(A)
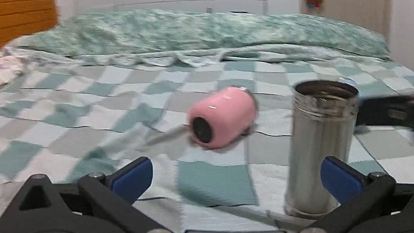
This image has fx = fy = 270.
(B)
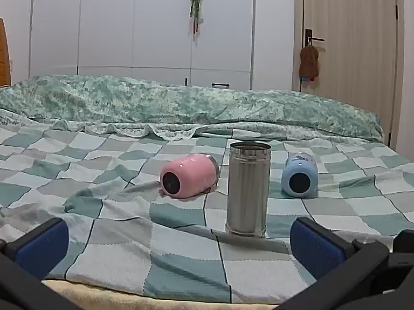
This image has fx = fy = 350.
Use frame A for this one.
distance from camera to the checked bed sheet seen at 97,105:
56.4 cm
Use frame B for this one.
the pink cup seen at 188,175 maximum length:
12.4 cm
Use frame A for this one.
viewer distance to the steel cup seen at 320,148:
23.5 cm
